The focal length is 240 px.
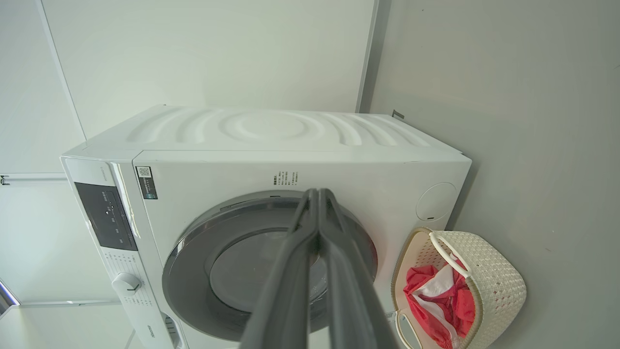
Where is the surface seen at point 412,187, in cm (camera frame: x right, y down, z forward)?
(21.8, -1.4, 50.2)

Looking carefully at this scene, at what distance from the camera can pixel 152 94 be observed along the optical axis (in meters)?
0.88

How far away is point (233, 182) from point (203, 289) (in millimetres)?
261

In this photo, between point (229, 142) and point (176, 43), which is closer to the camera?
point (229, 142)

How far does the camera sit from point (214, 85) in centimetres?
90.6

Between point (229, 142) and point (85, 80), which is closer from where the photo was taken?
point (229, 142)

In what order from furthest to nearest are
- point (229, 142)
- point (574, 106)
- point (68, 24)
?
point (68, 24), point (229, 142), point (574, 106)

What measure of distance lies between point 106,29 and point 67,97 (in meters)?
0.30

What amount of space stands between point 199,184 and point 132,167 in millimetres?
113

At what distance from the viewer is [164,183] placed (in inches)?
17.06

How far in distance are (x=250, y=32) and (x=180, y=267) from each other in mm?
814

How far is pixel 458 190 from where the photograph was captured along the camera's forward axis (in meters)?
0.52

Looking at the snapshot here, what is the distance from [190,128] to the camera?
55.3 cm

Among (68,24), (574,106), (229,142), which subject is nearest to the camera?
(574,106)

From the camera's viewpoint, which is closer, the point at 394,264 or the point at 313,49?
the point at 394,264

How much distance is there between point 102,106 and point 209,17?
1.724 ft

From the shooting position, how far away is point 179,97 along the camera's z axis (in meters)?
0.90

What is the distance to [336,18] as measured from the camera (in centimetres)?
84.7

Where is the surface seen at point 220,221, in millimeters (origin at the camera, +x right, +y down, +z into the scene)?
(-165, 50, 437)

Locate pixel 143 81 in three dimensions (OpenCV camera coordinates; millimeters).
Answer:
(-611, -415, 854)

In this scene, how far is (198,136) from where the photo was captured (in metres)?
0.52

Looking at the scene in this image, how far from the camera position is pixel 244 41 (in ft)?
2.79

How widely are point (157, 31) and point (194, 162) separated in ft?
2.28
